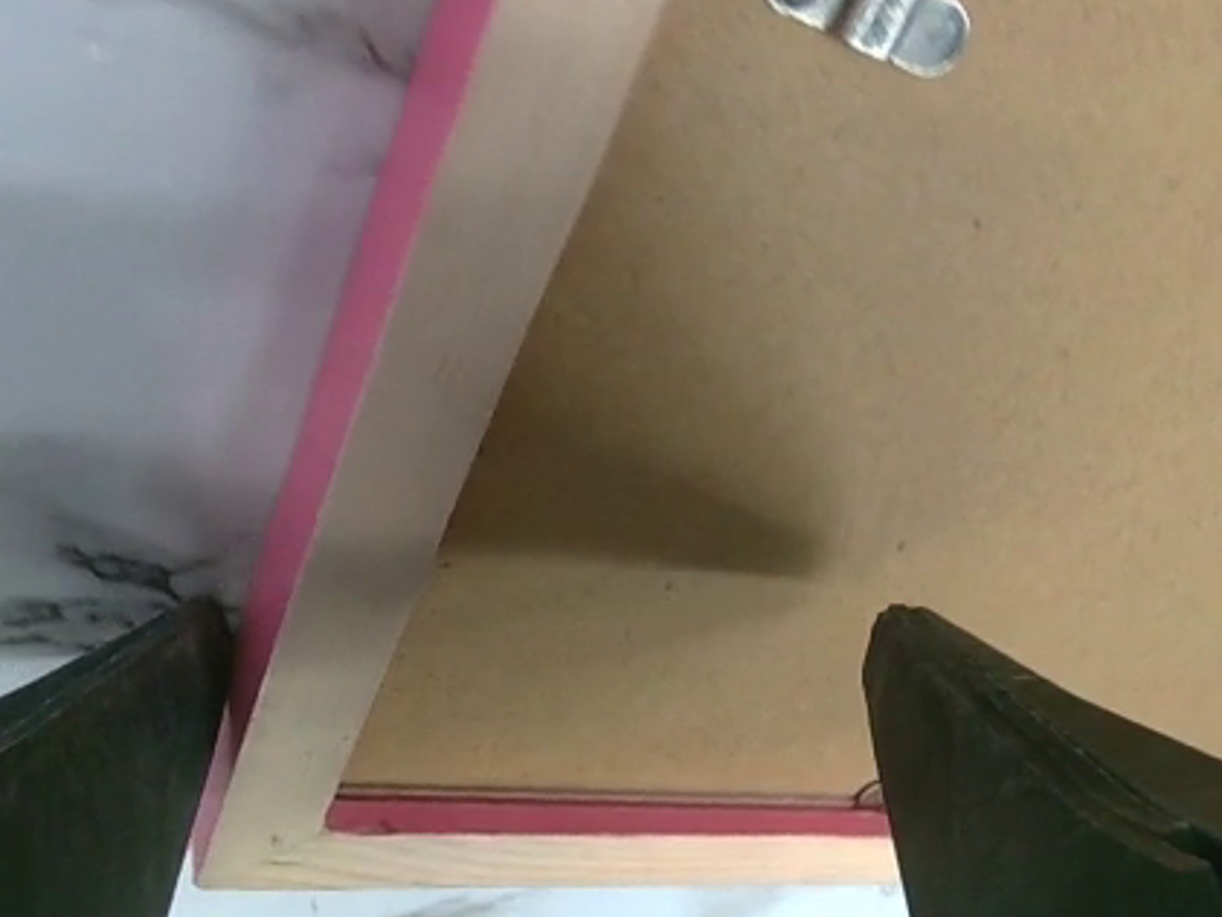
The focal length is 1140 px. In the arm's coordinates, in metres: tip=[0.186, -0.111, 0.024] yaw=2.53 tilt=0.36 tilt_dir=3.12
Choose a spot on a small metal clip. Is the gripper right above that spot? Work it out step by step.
Small metal clip: pixel (875, 7)
Going straight down, the gripper lands at: (540, 600)
Gap right in the image ~ 0.039 m
Gap up in the image ~ 0.074 m
Image right, in the arm's axes = (cos(yaw), sin(yaw)) = (cos(2.53), sin(2.53)) = (-0.819, 0.574)
Image up, in the arm's axes = (-sin(yaw), cos(yaw)) = (-0.574, -0.819)
Move = gap right * image right + gap up * image up = 0.039 * (-0.819, 0.574) + 0.074 * (-0.574, -0.819) = (-0.074, -0.038) m
Goal = tip + move = (0.186, -0.111) + (-0.074, -0.038) = (0.112, -0.149) m
Distance to move = sqrt((-0.074)**2 + (-0.038)**2) = 0.083 m
Lined up (within 0.02 m)? 0.083 >= 0.02, so no
